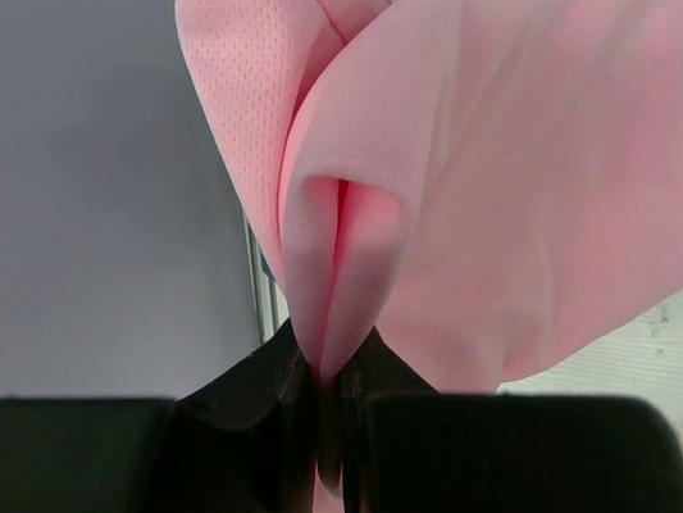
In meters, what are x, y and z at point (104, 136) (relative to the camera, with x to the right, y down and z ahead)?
(-0.171, -0.086, 0.361)

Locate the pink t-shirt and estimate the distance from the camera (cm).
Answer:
(526, 193), 26.2 cm

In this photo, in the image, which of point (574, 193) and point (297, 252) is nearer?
point (297, 252)

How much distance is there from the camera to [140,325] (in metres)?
0.392

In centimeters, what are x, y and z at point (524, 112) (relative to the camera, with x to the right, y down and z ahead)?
(8.9, -7.0, 24.0)

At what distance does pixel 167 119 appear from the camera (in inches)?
16.28

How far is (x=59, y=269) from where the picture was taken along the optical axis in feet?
1.088

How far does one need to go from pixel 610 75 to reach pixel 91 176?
33.1 cm

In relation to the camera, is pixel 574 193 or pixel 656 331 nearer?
pixel 574 193

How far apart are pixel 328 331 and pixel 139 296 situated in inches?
12.90

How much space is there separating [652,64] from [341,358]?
252mm

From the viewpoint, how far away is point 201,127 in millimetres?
449

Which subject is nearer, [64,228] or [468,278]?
[468,278]

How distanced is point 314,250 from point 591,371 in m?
0.304

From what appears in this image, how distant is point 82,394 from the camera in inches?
13.72

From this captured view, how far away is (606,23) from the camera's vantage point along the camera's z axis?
0.235m

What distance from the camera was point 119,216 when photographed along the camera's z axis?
1.226 feet

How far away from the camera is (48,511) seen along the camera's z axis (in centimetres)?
3.0
